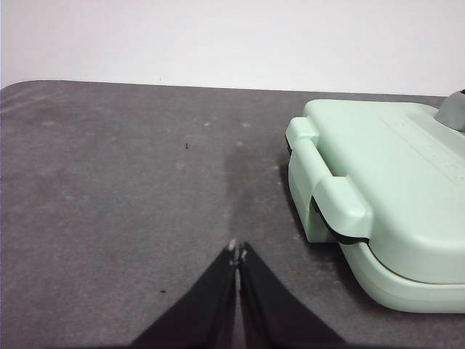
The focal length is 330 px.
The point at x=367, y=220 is 0.07 m above the table.
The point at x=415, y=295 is 0.05 m above the table.
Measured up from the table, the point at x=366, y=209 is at 0.08 m.
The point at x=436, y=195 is 0.09 m above the table.
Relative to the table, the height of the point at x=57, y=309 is 0.00 m.
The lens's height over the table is 0.21 m.
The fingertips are 0.12 m off the table.
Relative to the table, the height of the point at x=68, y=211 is 0.00 m.
